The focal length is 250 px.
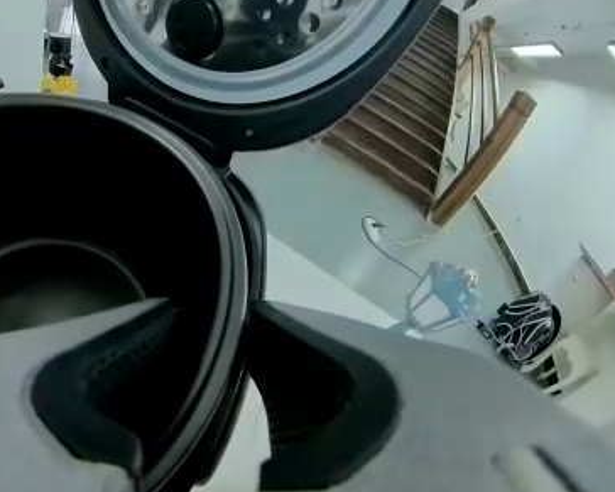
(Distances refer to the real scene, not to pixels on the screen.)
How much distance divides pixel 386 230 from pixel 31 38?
2.244 m

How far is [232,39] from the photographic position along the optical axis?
0.119m

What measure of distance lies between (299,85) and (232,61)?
0.050 m

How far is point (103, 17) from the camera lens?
9.8 cm

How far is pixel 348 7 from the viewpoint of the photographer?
0.323 feet

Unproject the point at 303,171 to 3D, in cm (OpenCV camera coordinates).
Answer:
(-1.5, -53.6, 184.8)

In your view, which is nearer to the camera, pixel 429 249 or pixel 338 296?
pixel 338 296

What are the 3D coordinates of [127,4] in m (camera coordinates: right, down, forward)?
(-0.120, -0.173, 0.098)

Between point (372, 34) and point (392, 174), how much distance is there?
8.079 ft

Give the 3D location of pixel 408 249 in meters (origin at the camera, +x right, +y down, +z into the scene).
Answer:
(0.684, 0.040, 1.829)

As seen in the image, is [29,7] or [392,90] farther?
[392,90]

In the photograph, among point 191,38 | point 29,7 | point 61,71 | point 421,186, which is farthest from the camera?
point 421,186

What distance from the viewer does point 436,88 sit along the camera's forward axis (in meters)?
2.865

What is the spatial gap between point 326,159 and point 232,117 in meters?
2.088

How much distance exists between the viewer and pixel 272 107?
0.446 feet

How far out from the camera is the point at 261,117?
140 millimetres

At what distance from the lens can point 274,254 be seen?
1.391 feet

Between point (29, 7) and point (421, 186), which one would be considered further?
point (421, 186)

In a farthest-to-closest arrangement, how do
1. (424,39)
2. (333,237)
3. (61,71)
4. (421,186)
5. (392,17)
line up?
1. (424,39)
2. (421,186)
3. (333,237)
4. (61,71)
5. (392,17)

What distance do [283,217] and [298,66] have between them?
1.324 metres

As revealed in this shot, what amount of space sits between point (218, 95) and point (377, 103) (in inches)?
115.04

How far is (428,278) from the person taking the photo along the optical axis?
12.29 inches

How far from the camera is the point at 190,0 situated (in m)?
0.100
